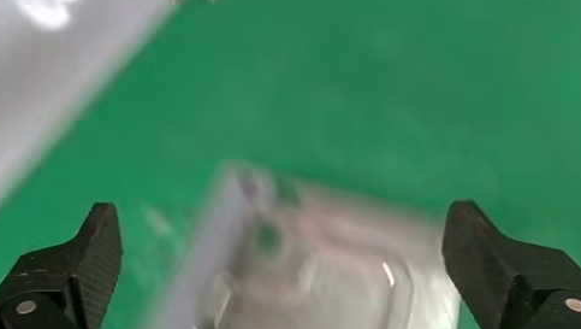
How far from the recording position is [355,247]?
0.824ft

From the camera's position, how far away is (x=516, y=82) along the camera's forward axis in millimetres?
316

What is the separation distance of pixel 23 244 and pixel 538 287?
239 mm

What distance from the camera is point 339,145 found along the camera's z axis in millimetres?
292

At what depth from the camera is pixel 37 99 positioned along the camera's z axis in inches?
12.85

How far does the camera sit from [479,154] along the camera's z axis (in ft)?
0.934

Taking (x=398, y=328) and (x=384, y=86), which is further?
(x=384, y=86)

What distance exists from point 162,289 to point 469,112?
0.631ft

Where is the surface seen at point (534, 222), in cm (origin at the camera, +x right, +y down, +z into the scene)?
(11.6, 2.8, 25.8)

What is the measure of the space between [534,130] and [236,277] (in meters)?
0.179

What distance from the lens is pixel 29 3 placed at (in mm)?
395

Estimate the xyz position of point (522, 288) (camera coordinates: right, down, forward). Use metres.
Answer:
(0.051, 0.027, 0.119)

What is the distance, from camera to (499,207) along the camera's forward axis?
0.264 m

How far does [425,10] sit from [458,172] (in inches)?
5.30

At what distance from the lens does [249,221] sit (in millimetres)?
261

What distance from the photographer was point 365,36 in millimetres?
346

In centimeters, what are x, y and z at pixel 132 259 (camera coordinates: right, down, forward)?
(-7.8, 4.7, 25.1)

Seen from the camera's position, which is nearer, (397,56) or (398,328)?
(398,328)

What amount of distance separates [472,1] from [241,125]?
181 millimetres

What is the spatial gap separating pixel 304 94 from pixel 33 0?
24.0 centimetres
